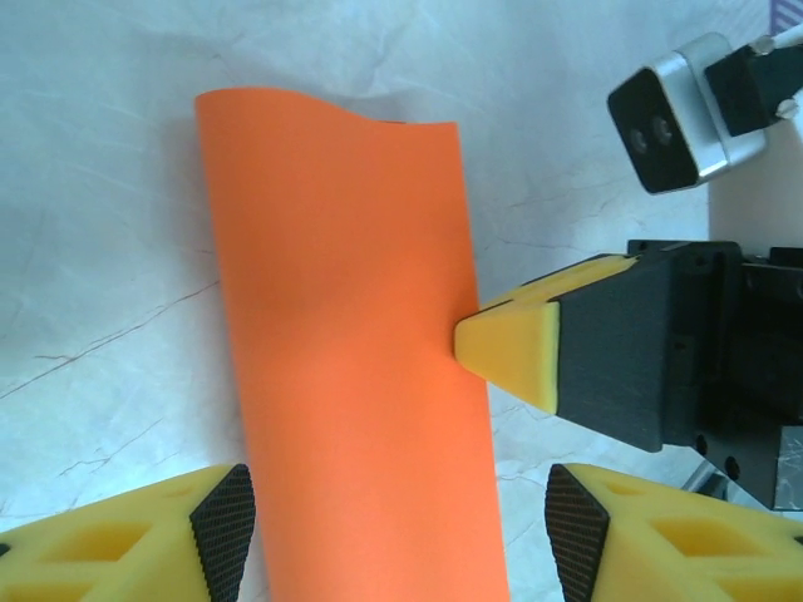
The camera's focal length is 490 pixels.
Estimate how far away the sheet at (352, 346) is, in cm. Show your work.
True span ≈ 7.5 cm
Edge pixels: (233, 362), (452, 334)
Span in pixels = √((452 − 233)² + (362 − 334)²) = 221 px
Depth = focal length × true span ÷ span in pixels = 490 × 7.5 ÷ 221 = 16.6 cm
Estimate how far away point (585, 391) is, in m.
0.145
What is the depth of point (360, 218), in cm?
15.2
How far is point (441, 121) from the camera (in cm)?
19.6
